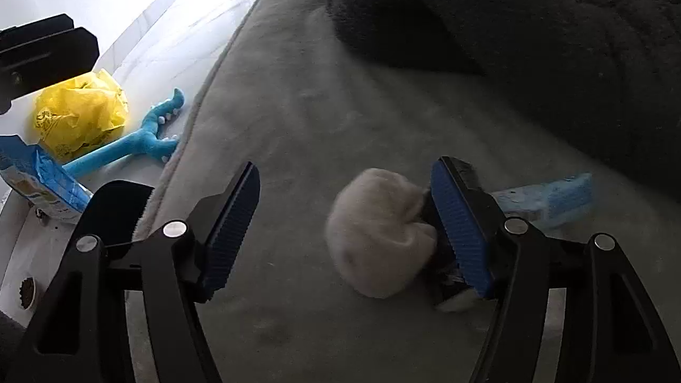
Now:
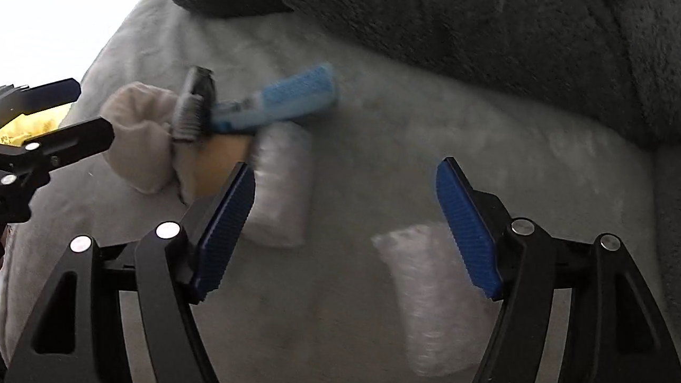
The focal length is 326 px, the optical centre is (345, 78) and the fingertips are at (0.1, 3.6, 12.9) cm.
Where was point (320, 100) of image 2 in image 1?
[584, 211]
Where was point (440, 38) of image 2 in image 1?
[629, 142]
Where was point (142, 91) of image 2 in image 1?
[394, 185]
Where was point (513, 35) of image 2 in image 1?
out of view
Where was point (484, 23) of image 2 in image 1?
[666, 136]
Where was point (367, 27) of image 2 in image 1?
[576, 122]
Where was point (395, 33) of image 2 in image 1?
[596, 132]
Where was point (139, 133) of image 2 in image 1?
[411, 249]
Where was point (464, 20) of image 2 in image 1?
[653, 131]
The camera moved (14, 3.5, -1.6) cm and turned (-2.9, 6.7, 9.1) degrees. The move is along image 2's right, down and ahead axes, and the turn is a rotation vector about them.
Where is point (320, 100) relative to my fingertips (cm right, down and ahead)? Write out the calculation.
Same point in image 1: (584, 211)
Lens distortion: too large to triangulate
Depth ≈ 16.9 cm
Right of the camera = (x - centre x) × depth / focal length = (320 - 345) × 16.9 / 326 = -1.3 cm
Down from the camera = (y - centre y) × depth / focal length = (100 - 78) × 16.9 / 326 = 1.1 cm
Offset = (right, down, depth) - fingertips = (-1.3, 1.1, 16.9) - (0.1, 3.6, 12.9) = (-1.4, -2.5, 4.0) cm
Between the fingers? no
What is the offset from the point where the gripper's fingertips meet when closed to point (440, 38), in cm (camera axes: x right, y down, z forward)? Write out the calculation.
Same point in image 1: (629, 142)
Lens distortion: too large to triangulate
Depth ≈ 22.1 cm
Right of the camera ≈ 6.7 cm
Down from the camera ≈ -2.8 cm
Offset = (right, down, depth) - fingertips = (6.7, -2.8, 22.1) - (0.1, 3.6, 12.9) = (6.6, -6.4, 9.2) cm
Between the fingers? no
